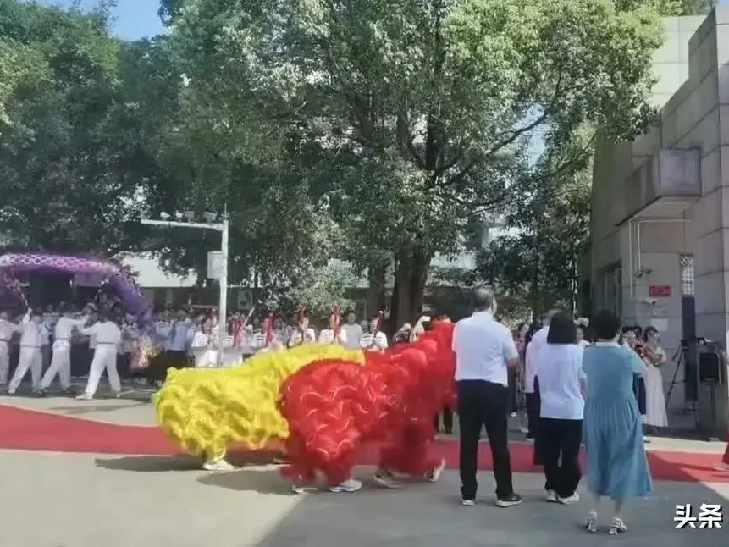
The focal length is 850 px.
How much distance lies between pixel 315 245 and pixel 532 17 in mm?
6402

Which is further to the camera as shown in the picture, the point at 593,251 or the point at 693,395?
the point at 593,251

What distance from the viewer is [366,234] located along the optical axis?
14.8 m

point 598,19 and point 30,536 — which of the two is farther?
point 598,19

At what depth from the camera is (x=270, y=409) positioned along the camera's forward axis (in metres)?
8.25

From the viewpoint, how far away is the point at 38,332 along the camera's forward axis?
17.8 m

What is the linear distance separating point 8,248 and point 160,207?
4454mm

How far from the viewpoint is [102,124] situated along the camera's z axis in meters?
21.5

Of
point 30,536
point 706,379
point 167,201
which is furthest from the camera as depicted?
point 167,201

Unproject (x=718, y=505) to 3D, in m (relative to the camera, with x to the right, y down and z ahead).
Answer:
(2.92, 1.91, 6.88)

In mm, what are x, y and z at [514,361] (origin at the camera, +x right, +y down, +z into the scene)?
(1242, 733, 6977)

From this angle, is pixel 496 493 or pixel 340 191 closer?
pixel 496 493

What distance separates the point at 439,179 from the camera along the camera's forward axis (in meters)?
16.6

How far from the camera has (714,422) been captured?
11.6 m

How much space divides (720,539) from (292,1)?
1097 centimetres

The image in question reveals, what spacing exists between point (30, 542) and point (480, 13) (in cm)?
1061

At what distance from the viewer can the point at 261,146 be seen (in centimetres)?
1512

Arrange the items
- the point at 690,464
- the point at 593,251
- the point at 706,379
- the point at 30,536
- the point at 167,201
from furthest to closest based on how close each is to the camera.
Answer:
the point at 167,201, the point at 593,251, the point at 706,379, the point at 690,464, the point at 30,536

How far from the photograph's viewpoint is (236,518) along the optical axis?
21.6 feet

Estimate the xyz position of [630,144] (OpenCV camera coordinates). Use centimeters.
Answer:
(496, -241, 1562)

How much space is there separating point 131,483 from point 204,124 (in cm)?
850

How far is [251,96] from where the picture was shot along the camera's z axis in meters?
14.9

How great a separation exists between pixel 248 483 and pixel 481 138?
828cm
